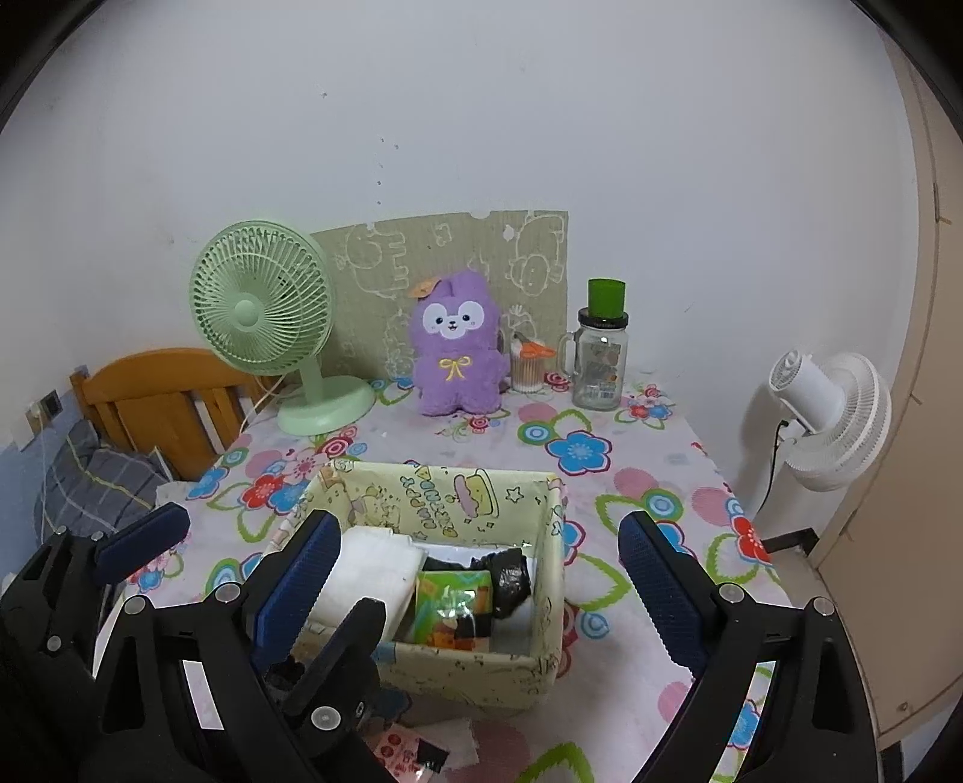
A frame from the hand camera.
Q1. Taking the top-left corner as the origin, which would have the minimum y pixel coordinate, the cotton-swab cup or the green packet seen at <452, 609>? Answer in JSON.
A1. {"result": "the cotton-swab cup"}

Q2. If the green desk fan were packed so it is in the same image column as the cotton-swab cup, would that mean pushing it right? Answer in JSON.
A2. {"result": "yes"}

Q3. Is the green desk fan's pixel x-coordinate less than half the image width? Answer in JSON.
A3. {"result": "yes"}

